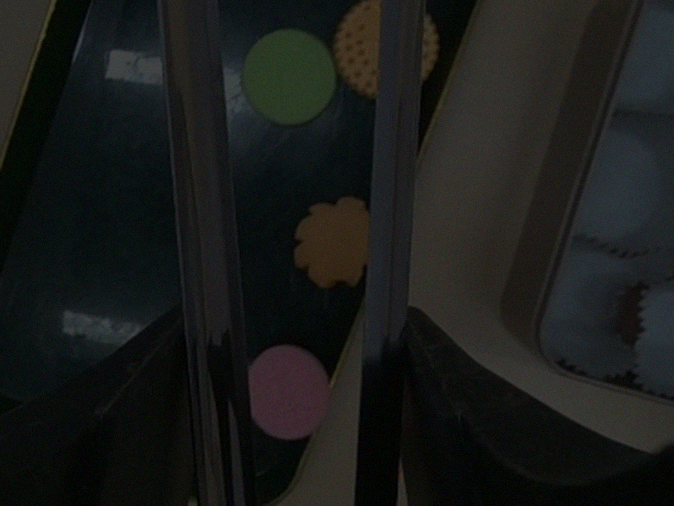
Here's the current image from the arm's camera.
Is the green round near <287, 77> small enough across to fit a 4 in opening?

yes

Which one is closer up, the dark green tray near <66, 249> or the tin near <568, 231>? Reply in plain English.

Of the tin near <568, 231> and the dark green tray near <66, 249>, the one nearer the lens is the tin.

